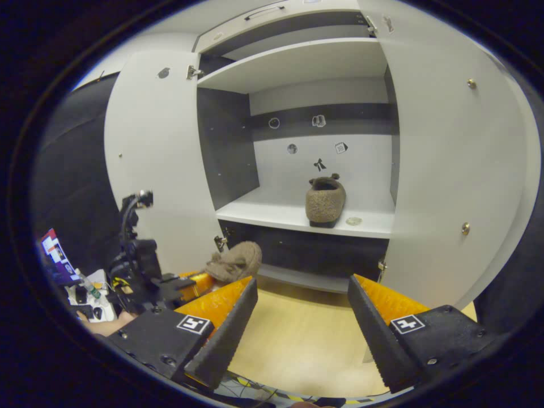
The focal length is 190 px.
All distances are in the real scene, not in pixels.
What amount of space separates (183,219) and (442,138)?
51.6 cm

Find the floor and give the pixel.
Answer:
(300, 345)

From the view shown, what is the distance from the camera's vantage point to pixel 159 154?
34.6cm

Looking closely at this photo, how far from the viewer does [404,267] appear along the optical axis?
0.202 m

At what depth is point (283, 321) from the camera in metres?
0.429

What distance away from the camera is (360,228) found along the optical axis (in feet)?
1.104

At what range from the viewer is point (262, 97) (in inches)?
23.50

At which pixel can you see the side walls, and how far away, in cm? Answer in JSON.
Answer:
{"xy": [226, 150], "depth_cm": 56.6}

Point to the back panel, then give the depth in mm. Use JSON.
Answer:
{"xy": [328, 144], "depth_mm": 557}

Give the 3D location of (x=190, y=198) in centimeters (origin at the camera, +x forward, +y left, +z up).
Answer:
(44.1, 21.6, 1.7)

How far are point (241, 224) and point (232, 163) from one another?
24.0 centimetres

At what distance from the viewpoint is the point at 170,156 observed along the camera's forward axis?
1.227ft

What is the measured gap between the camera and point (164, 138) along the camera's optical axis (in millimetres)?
349

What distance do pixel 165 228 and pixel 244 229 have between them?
0.320m

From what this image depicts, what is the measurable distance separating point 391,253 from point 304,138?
0.499 meters

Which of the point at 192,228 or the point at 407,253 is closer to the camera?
the point at 407,253

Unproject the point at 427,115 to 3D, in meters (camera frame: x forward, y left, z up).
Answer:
(0.118, -0.162, 0.114)

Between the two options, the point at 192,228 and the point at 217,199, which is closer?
the point at 192,228

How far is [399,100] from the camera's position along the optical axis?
0.183 metres

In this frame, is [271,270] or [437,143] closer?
[437,143]
